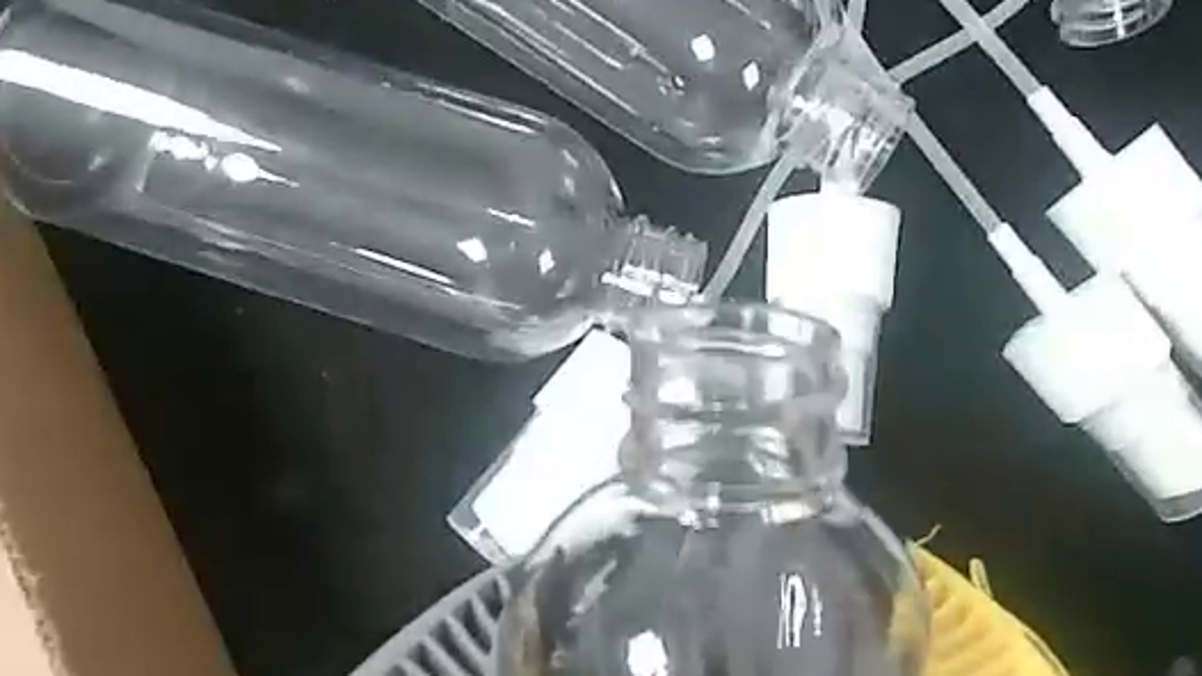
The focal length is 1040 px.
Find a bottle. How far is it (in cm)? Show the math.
Pixel: (449, 218)
Opposite edges: (303, 302), (375, 66)
Size in the image = √((375 − 303)² + (302 − 66)²) = 247 px
Physical size ≈ 4.4 cm
Distance = focal length × physical size / size in the image = 1040 × 4.4 / 247 = 18.5 cm
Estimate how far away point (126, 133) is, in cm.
17.6
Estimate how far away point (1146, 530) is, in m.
0.192
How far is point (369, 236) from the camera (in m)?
0.176
